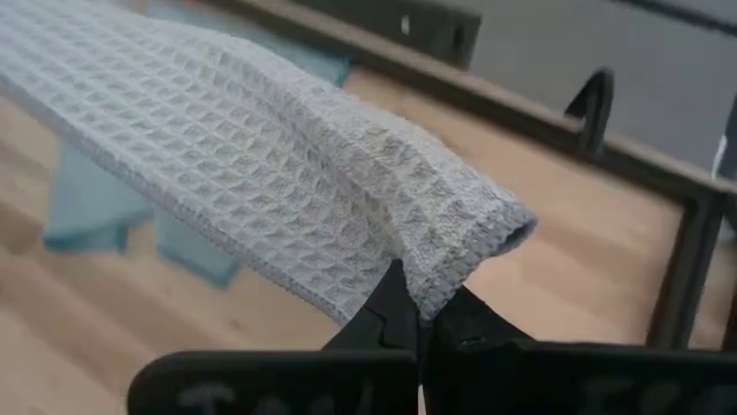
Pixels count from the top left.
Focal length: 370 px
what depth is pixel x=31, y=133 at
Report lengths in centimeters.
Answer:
Roughly 42.7 cm.
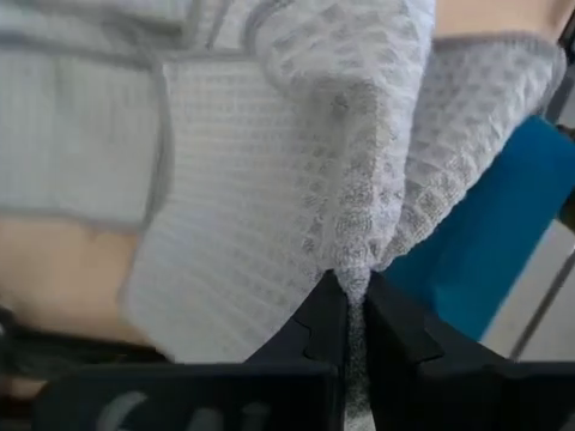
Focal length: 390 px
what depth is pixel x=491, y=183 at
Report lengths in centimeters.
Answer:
Roughly 30.0 cm.
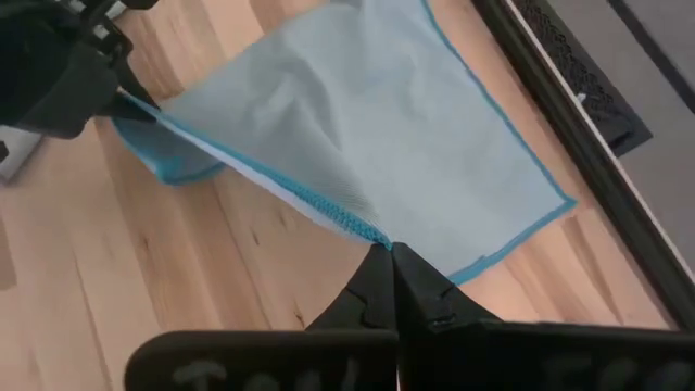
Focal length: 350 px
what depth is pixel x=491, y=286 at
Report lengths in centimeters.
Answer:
Roughly 30.7 cm.
